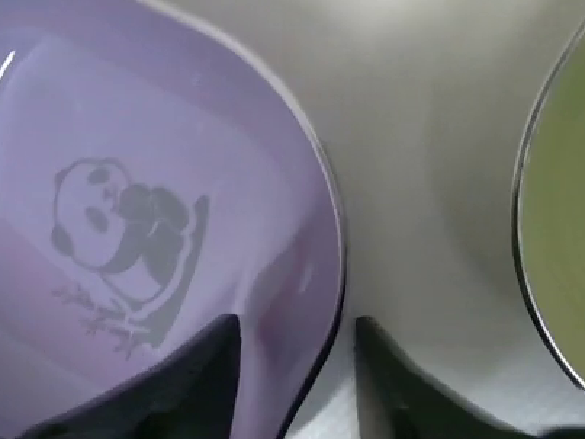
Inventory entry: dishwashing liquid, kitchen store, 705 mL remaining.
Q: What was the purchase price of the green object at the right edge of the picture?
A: The price cannot be determined from the photo.
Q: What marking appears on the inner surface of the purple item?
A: A gray panda design.
Q: From the camera, how far is point (248, 2) (inches)?
A: 5.6 inches
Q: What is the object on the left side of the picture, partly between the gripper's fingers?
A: A purple dish.
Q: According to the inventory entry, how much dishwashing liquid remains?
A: 705 mL.
Q: point (479, 269) further from lens than point (95, 166)
A: no
